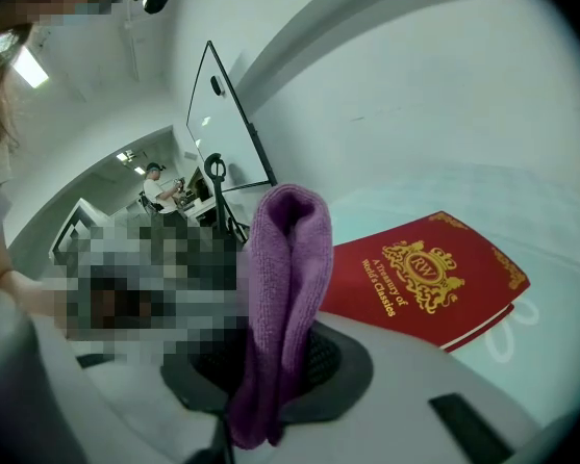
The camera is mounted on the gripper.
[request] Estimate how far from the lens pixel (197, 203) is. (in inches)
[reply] 77.9 in
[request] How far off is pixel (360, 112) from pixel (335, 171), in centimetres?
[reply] 33.1 cm
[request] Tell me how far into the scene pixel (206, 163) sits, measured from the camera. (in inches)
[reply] 31.3 in
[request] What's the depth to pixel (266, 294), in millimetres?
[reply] 77 mm
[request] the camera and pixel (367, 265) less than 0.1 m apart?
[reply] no
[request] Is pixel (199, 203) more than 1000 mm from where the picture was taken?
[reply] yes
